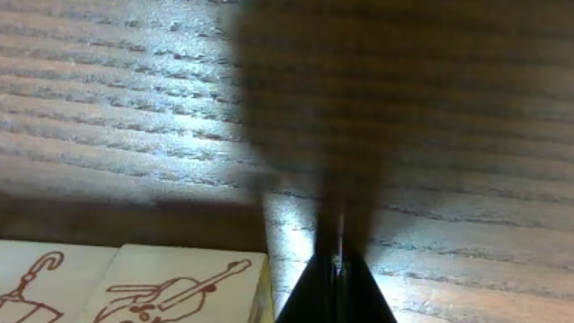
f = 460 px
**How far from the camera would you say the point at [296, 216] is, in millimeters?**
91 mm from the camera.

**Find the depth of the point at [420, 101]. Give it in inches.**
Its depth is about 2.9 in.

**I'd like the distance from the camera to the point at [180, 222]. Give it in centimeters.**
About 9.7 cm from the camera.

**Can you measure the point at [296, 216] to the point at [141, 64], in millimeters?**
Best guess: 40 mm.

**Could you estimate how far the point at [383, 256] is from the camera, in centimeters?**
9.4 cm or so.

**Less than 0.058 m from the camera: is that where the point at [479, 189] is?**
no

